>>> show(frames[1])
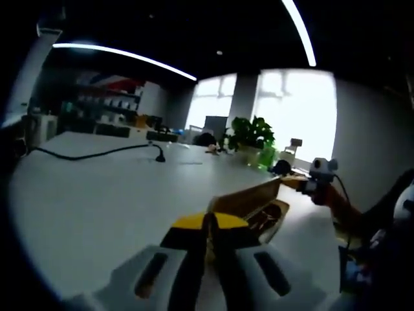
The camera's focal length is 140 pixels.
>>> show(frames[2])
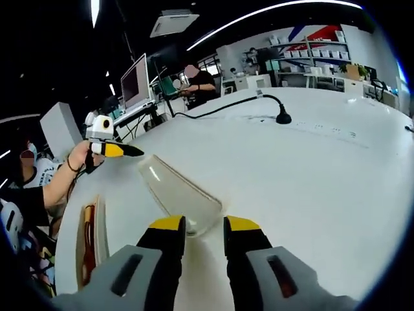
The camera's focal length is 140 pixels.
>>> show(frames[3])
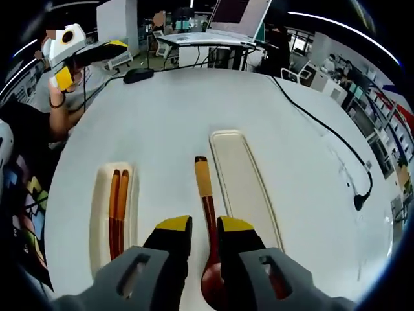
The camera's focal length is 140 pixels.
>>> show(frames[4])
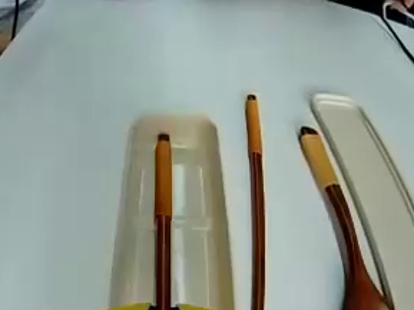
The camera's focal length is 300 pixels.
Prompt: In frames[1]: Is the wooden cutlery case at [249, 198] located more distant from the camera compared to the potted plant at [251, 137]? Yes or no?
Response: No.

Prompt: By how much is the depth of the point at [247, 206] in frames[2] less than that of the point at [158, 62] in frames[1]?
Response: 2659 millimetres.

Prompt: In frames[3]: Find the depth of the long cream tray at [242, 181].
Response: Around 162 millimetres.

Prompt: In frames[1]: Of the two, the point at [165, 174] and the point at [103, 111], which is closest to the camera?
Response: The point at [165, 174].

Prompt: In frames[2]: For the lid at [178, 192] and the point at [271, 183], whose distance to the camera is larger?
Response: The lid at [178, 192].

